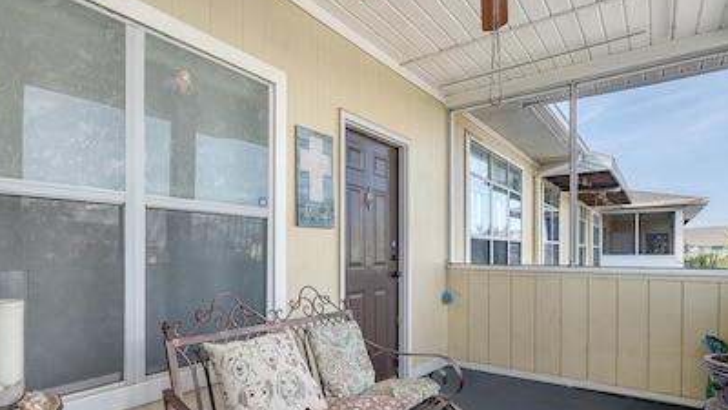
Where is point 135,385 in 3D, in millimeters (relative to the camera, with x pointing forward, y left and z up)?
(1705, 1005, -789)

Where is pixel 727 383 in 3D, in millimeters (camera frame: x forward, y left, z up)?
(2206, -1801, -910)

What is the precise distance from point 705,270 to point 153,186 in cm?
385

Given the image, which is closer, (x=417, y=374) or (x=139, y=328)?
(x=139, y=328)

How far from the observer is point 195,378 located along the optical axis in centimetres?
170

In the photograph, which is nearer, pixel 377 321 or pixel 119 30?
pixel 119 30

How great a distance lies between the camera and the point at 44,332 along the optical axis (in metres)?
1.48

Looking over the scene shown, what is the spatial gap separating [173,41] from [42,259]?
1.16 metres

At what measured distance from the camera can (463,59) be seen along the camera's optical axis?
3.87 metres

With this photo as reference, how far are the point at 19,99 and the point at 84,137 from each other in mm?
242

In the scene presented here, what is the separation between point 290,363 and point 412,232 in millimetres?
2292

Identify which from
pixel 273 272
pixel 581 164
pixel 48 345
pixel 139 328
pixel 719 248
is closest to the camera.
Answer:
pixel 48 345

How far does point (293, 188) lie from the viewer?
106 inches

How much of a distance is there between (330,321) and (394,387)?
0.50m

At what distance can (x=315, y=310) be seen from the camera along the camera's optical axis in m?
2.76

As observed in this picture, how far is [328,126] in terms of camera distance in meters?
3.05

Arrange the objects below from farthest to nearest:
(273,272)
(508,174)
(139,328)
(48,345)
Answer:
1. (508,174)
2. (273,272)
3. (139,328)
4. (48,345)

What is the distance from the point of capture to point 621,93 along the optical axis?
3993 millimetres

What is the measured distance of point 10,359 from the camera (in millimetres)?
1184

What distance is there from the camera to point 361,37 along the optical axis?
3.41 metres

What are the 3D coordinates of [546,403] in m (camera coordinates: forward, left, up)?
(3.30, -1.40, -1.56)

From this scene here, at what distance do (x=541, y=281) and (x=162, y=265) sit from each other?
3310mm

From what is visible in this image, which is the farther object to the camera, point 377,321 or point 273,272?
point 377,321
